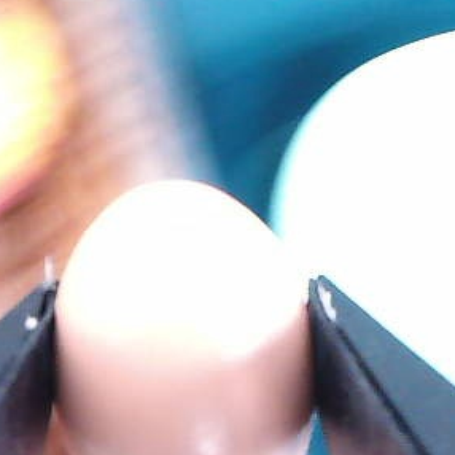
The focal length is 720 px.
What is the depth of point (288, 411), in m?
0.106
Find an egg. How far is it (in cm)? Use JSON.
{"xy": [186, 342], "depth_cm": 10.1}
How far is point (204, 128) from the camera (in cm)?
29.2
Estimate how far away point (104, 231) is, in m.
0.113
